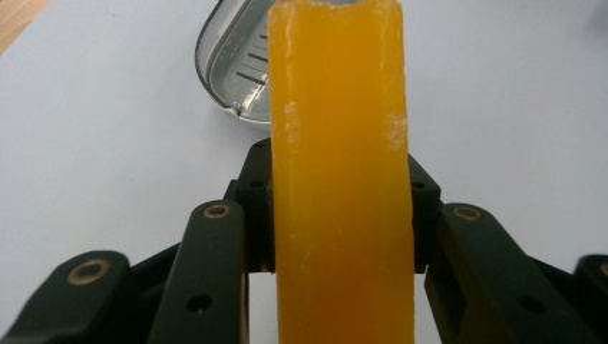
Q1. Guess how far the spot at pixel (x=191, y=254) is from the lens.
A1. approximately 2.4 in

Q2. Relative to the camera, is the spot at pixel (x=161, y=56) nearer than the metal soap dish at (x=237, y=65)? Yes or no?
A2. no

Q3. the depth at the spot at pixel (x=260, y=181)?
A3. approximately 3.4 in

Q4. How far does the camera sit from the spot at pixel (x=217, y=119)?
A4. approximately 9.6 in

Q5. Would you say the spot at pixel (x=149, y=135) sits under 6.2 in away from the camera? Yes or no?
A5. no

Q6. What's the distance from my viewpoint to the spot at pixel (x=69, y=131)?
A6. approximately 9.7 in

